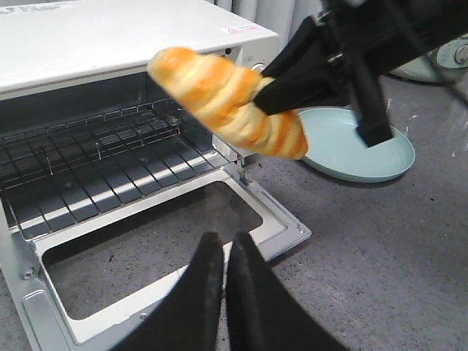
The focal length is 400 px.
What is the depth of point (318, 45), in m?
0.296
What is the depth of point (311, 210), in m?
0.530
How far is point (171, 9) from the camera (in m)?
0.514
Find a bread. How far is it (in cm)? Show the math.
Pixel: (228, 102)
Endpoints: (148, 63), (307, 138)
Size in pixels = sqrt((307 - 148)**2 + (138 - 63)**2) = 176 px
Physical size ~ 14.3 cm
Distance from the camera = focal length * physical size / size in pixels = 400 * 14.3 / 176 = 32.5 cm
